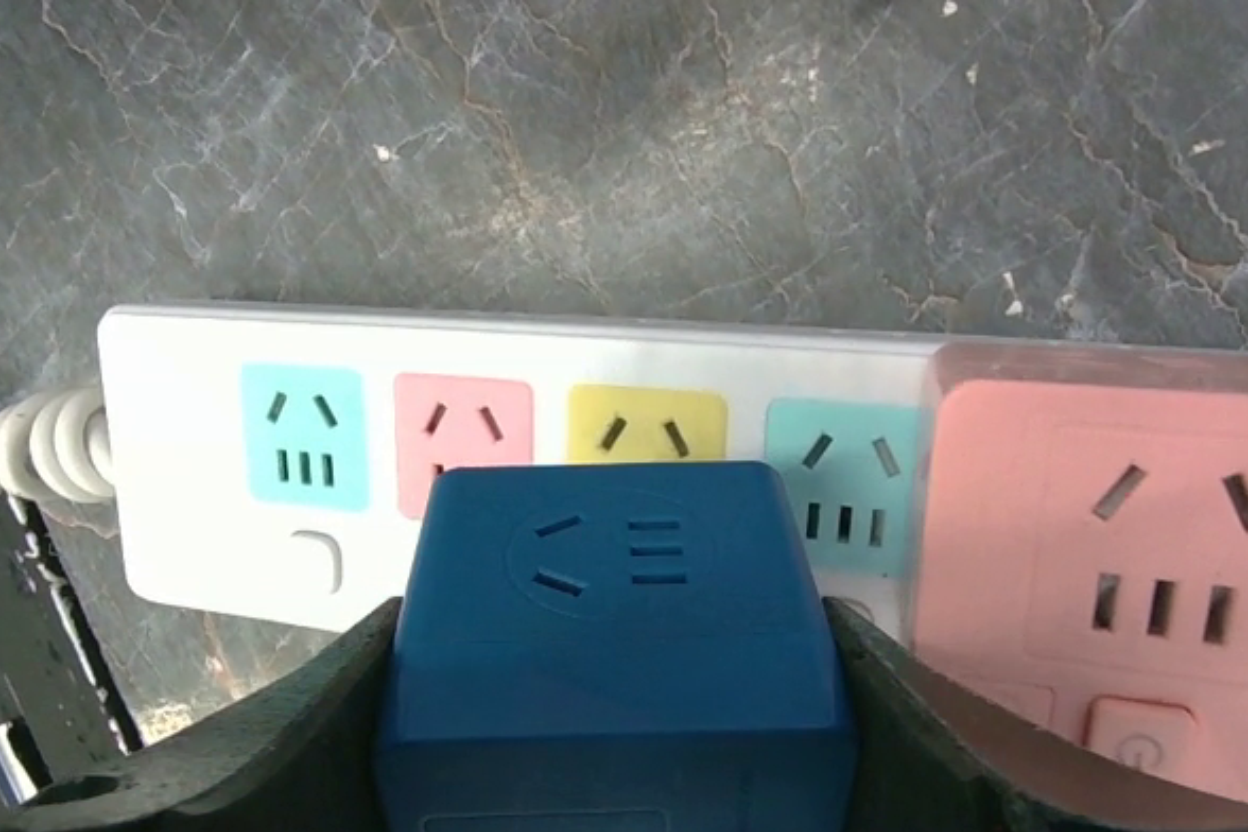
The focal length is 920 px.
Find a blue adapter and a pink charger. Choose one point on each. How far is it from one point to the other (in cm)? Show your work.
Blue adapter: at (616, 741), depth ≈ 10.6 cm
Pink charger: at (1204, 508), depth ≈ 11.0 cm
Difference in the image plane ≈ 7.6 cm
Depth difference = 11.0 − 10.6 = 0.4 cm
Total distance = √(difference in the image plane² + depth difference²) = √(7.6² + 0.4²) = 7.6 cm
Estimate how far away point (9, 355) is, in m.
0.277
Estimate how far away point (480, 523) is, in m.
0.139
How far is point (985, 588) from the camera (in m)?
0.119
